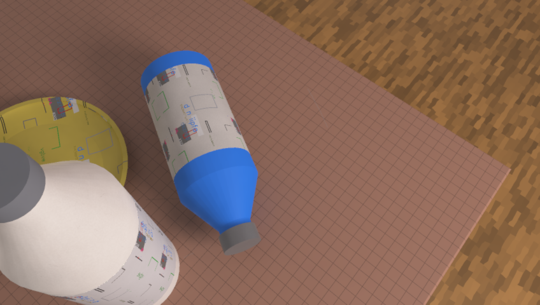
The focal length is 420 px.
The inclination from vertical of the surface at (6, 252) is 29°.
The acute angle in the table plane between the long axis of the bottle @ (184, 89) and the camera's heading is 22°.
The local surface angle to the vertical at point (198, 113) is 82°.
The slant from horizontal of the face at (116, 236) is 61°.
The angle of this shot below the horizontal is 64°.
